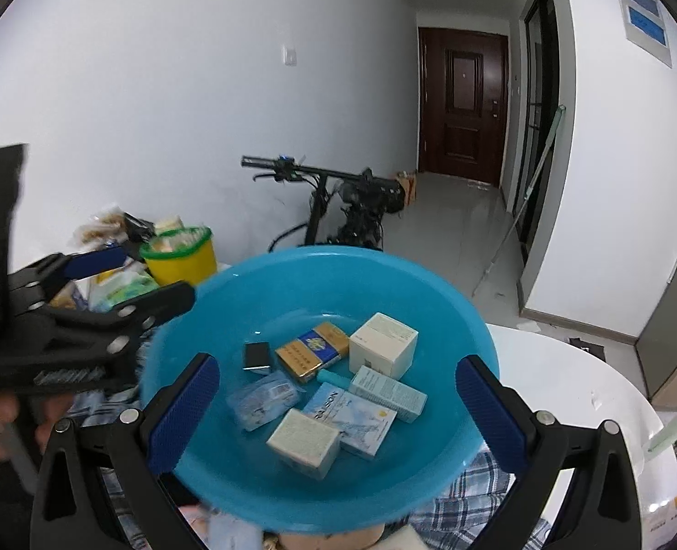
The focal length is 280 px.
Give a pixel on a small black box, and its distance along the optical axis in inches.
(258,357), 12 in

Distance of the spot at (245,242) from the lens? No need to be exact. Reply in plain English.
The camera is separated from the spot at (245,242) by 43 in.

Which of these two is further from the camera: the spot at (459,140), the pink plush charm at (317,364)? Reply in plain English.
I'd need a view that shows the pink plush charm, and this one doesn't.

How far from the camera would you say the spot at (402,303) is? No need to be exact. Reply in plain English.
The spot at (402,303) lies at roughly 14 in from the camera.

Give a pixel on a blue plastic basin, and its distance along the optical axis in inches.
(433,298), 12 in

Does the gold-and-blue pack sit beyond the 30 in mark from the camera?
no

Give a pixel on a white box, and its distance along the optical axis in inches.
(383,344), 11 in

